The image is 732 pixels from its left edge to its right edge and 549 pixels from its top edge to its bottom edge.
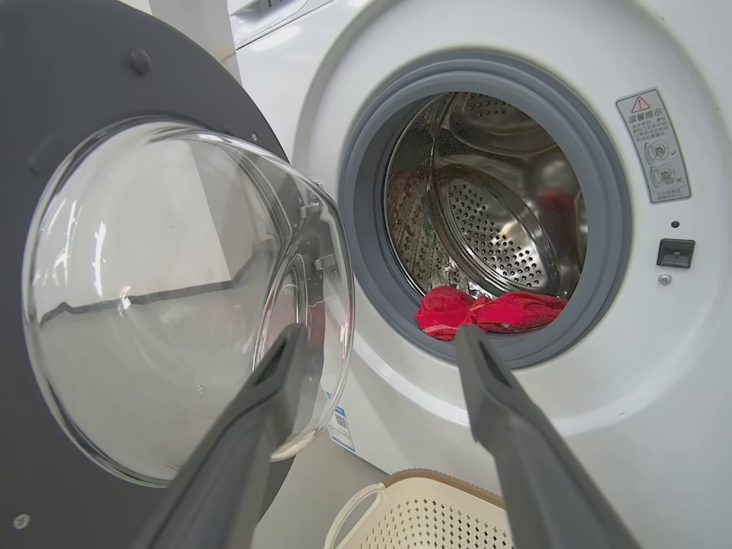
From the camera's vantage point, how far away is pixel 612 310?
1.069 ft

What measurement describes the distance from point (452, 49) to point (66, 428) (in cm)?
39.8

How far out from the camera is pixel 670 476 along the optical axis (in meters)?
0.32

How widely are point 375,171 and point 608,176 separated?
282 mm

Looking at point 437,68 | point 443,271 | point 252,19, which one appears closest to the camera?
point 437,68

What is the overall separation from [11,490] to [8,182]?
0.481 ft

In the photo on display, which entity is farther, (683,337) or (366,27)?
(366,27)

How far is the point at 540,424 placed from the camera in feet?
0.22

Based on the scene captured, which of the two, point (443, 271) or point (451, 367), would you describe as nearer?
point (451, 367)

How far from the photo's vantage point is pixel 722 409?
0.899 feet

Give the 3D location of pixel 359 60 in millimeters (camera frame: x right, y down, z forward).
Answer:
(-7, -226, 412)

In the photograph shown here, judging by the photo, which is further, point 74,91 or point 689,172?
point 689,172

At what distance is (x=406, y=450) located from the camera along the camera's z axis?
575mm

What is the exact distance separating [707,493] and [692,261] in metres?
0.21

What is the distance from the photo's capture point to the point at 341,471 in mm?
701

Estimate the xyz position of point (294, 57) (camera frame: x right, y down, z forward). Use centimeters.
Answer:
(-8.3, -25.1, 45.0)

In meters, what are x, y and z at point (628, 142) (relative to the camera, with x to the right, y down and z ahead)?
(0.195, -0.099, 0.280)

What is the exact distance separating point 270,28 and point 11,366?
446mm

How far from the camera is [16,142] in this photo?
0.18 m

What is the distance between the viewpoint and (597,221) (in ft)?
1.01

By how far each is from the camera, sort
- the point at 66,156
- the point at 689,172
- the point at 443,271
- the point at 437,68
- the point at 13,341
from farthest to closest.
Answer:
the point at 443,271 → the point at 437,68 → the point at 689,172 → the point at 66,156 → the point at 13,341

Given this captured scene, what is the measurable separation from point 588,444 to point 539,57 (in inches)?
14.08

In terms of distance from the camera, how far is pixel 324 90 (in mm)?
456
